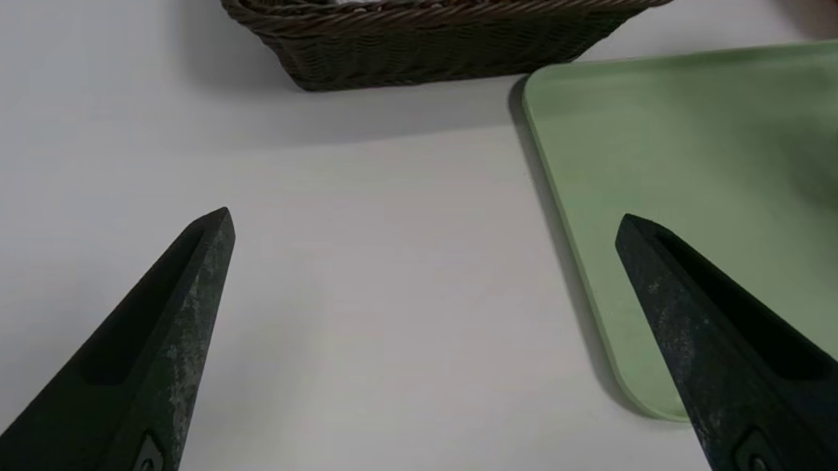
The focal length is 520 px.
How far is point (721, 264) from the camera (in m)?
0.344
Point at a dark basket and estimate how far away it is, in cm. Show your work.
Pixel: (350, 45)
Endpoints: (237, 21), (625, 21)
Size in pixels = 625 - 237 = 388 px
True size ≈ 25.3 cm
Depth = focal length · true size / size in pixels = 520 · 25.3 / 388 = 33.9 cm
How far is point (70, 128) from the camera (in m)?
0.377
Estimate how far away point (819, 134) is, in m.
0.395
